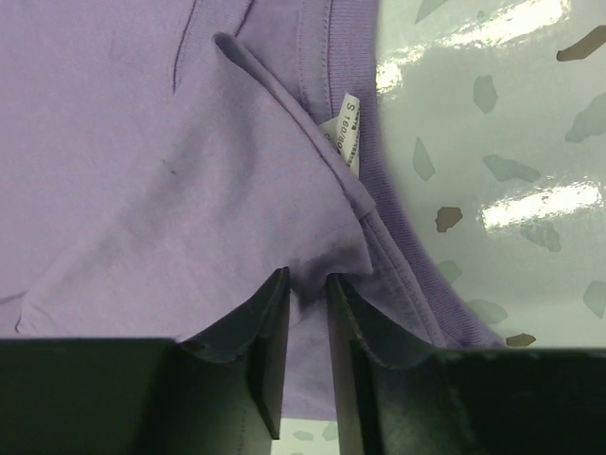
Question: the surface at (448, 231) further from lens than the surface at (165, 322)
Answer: No

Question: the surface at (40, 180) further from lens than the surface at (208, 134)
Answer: Yes

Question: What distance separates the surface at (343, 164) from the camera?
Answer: 0.13 meters

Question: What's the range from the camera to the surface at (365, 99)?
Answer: 0.13 meters

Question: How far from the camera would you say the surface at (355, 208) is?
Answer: 0.13 meters

